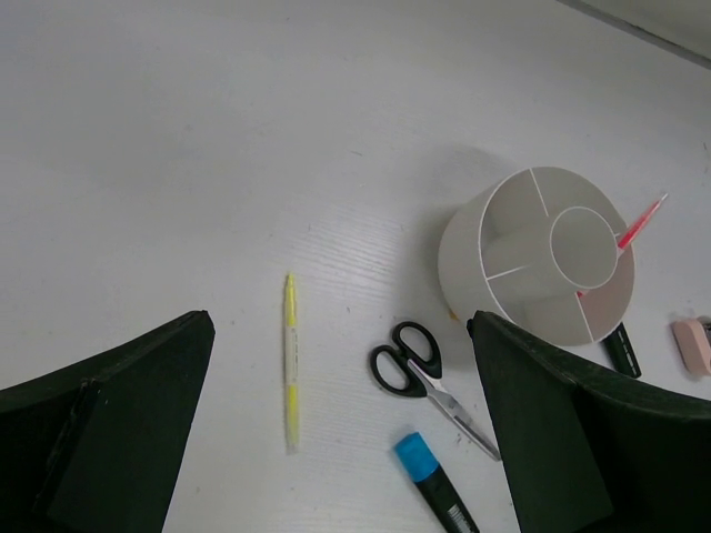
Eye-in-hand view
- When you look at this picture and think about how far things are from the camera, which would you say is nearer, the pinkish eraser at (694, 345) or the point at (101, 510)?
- The point at (101, 510) sits closer.
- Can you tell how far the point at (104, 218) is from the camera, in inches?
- About 13.4in from the camera.
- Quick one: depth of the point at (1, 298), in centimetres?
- The depth is 31.3cm.
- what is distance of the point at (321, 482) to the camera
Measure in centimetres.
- It's 35.3cm away.
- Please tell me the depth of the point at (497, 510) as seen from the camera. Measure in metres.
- Looks like 0.389m.
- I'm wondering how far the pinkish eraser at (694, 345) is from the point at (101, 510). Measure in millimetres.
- About 556mm.
